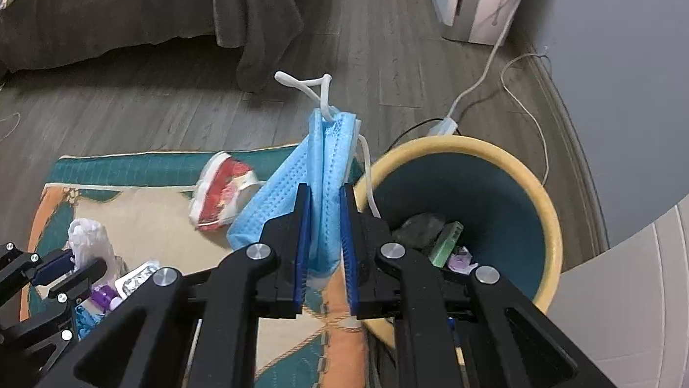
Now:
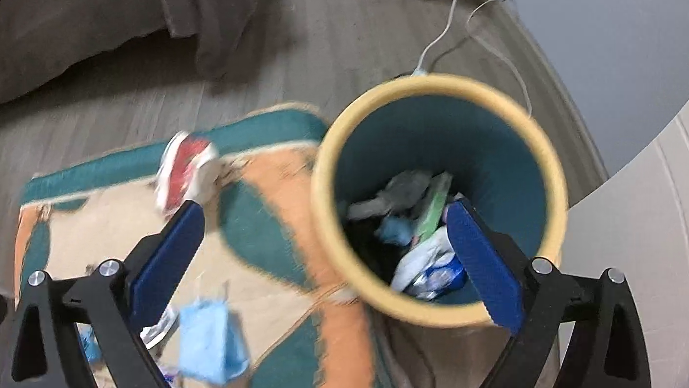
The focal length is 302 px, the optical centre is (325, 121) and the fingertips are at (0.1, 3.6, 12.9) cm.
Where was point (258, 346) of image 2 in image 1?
[266, 355]
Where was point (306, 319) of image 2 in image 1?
[314, 339]
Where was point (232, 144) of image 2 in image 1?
[272, 172]
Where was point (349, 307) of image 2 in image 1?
[354, 333]
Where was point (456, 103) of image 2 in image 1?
[480, 164]
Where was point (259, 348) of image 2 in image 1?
[267, 357]
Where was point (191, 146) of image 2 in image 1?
[233, 167]
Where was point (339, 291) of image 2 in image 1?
[347, 319]
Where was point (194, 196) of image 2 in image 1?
[232, 215]
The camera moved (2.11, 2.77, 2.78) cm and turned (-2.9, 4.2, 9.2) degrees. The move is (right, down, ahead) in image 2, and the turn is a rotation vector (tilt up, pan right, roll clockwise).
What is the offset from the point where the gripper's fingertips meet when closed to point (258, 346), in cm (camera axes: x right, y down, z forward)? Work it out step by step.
Same point in image 1: (266, 355)
Lens distortion: too large to triangulate
Depth by eye ~ 20.4 cm
Right of the camera ~ -5.8 cm
Down from the camera ~ 19.6 cm
From the fingertips = (right, down, depth) - fingertips = (-5.8, 19.6, 20.4) - (0.1, 3.6, 12.9) = (-5.9, 16.0, 7.5) cm
Between the fingers? no
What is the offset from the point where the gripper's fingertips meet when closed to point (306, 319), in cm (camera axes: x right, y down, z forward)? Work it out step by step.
Same point in image 1: (314, 339)
Lens distortion: too large to triangulate
Depth by eye ~ 21.5 cm
Right of the camera ~ -1.6 cm
Down from the camera ~ 16.7 cm
From the fingertips = (right, down, depth) - fingertips = (-1.6, 16.7, 21.5) - (0.1, 3.6, 12.9) = (-1.7, 13.1, 8.6) cm
Between the fingers? no
